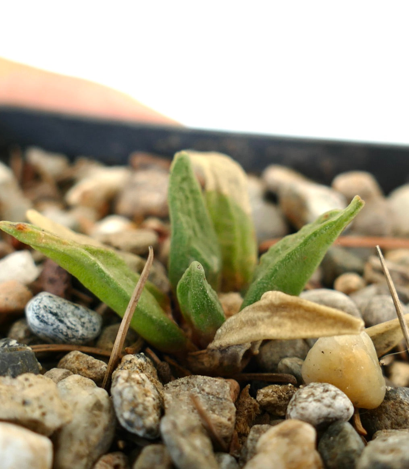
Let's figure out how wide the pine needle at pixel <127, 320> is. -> 0.1 cm
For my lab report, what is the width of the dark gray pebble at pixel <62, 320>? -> 0.6 cm
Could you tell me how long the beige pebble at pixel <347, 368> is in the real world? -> 1.1 cm
